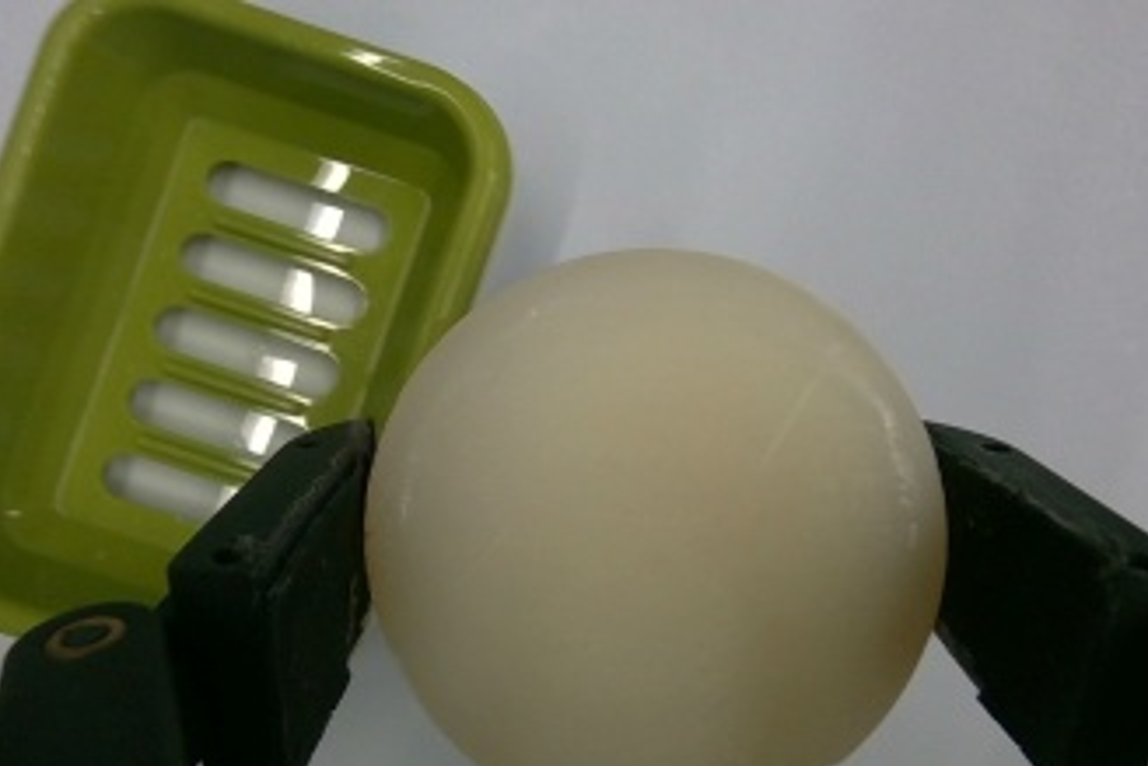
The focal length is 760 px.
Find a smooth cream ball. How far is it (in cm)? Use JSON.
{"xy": [659, 505], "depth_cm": 7.5}
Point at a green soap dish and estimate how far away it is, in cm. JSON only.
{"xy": [232, 246], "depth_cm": 17.2}
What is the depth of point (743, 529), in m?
0.075
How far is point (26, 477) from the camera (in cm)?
16.1
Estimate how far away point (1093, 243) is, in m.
0.190
